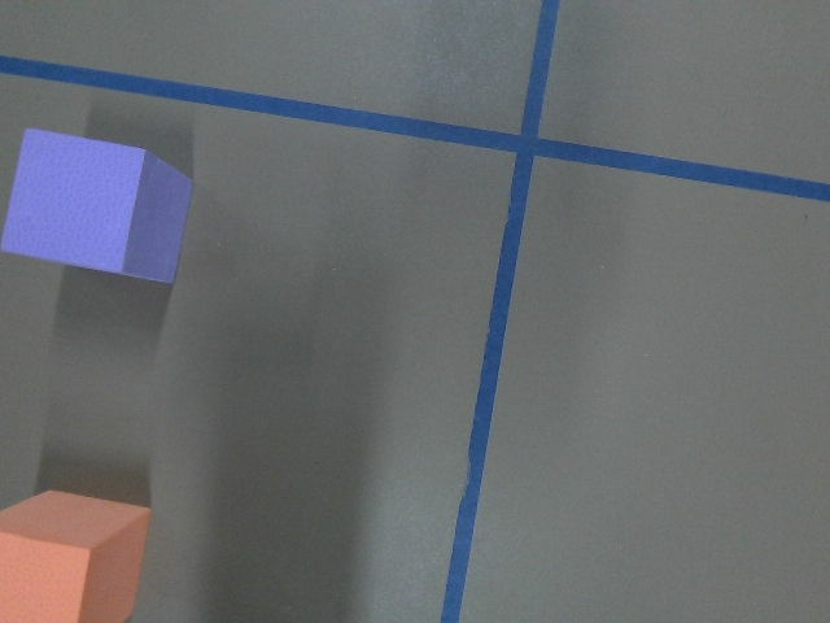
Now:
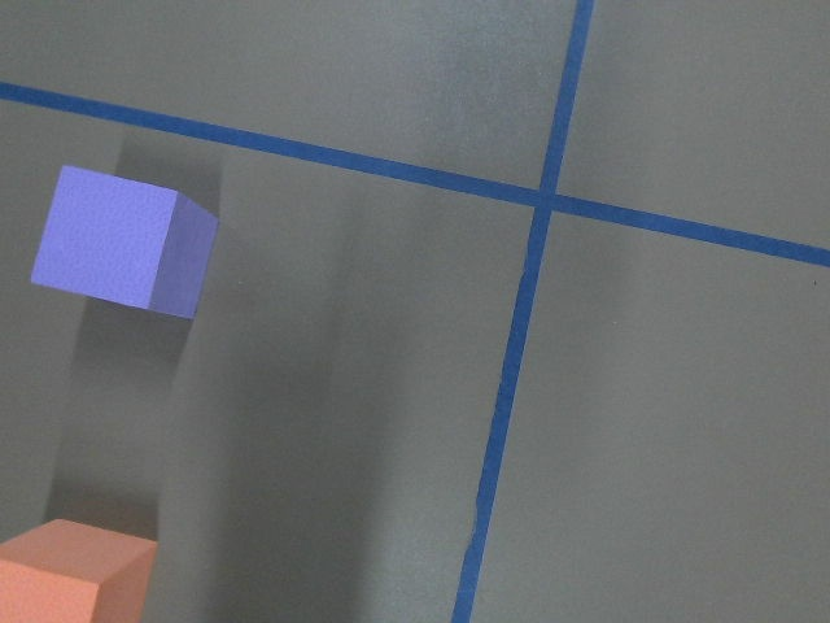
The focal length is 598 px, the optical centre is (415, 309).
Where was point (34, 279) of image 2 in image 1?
[4, 247]
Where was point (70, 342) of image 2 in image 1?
[50, 313]
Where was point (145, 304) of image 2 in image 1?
[119, 267]
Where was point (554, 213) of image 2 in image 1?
[537, 158]
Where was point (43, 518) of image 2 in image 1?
[33, 491]
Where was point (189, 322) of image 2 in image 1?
[169, 287]
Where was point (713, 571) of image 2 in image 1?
[710, 512]
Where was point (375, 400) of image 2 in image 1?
[362, 357]
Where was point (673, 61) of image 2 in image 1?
out of view
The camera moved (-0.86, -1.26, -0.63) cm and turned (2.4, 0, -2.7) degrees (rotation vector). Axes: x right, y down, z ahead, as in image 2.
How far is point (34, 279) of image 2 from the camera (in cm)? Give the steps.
Same point in image 1: (4, 247)
Lens distortion: small
Without the rotation = (4, 247) rotated by (-2.4, 0, 2.7) degrees = (8, 253)
Parallax in x = 8 - 34 = -26 px
Pixels from centre = 8 - 415 = -407 px
Depth = (focal length * move right - pixels from centre * move ahead) / parallax = (598 * (-0.86) - (-407) * (-0.63)) / (-26) = (-514.28 - 256.41) / (-26) = -770.69 / (-26) = 29.6 cm
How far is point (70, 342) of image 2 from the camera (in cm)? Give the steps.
Same point in image 1: (50, 313)
Lens distortion: small
Without the rotation = (50, 313) rotated by (-2.4, 0, 2.7) degrees = (49, 321)
Parallax in x = 49 - 70 = -21 px
Pixels from centre = 49 - 415 = -366 px
Depth = (focal length * move right - pixels from centre * move ahead) / parallax = (598 * (-0.86) - (-366) * (-0.63)) / (-21) = (-514.28 - 230.58) / (-21) = -744.86 / (-21) = 35.5 cm
